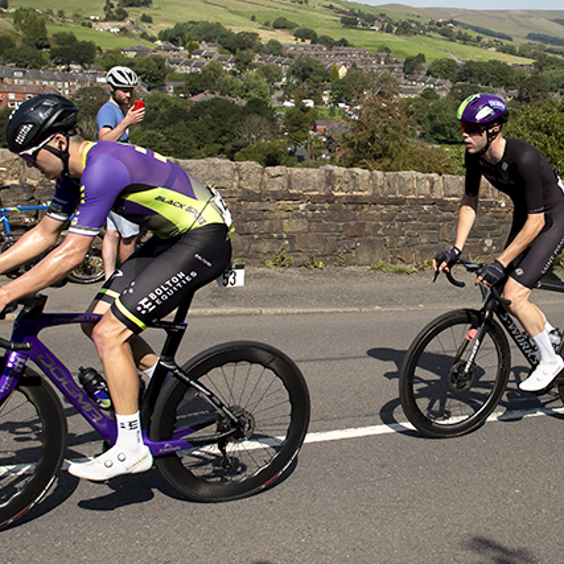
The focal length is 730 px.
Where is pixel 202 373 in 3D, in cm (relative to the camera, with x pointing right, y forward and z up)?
(-41, 372, -46)

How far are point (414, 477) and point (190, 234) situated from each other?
2.00m

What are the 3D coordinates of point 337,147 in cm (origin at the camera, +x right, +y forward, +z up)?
(154, 2036, 378)

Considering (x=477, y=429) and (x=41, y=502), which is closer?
(x=41, y=502)

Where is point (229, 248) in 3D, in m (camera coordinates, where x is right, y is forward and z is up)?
(-0.28, 3.87, 0.18)

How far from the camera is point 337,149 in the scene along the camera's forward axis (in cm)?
2013

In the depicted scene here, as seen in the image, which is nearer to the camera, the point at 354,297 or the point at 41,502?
the point at 41,502

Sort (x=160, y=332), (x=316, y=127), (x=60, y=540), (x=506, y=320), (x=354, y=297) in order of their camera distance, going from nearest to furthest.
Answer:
(x=60, y=540) → (x=506, y=320) → (x=160, y=332) → (x=354, y=297) → (x=316, y=127)

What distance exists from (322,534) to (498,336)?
2.05 metres

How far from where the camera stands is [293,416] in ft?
13.4

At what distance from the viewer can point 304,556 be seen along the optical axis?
3.48 meters

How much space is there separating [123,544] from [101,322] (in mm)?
1034

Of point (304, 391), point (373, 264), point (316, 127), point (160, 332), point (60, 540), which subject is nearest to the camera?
point (60, 540)

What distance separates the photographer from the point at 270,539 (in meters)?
3.60

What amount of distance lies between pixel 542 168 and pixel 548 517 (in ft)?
7.25

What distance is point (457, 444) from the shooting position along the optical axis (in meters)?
5.02

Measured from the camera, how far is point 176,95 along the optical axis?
4736 centimetres

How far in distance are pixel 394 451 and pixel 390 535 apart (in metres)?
1.08

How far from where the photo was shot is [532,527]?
396 cm

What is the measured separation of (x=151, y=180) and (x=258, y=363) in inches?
44.7

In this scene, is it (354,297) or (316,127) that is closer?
(354,297)

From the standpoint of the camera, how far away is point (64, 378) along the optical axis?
3492 mm

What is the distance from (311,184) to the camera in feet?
35.8
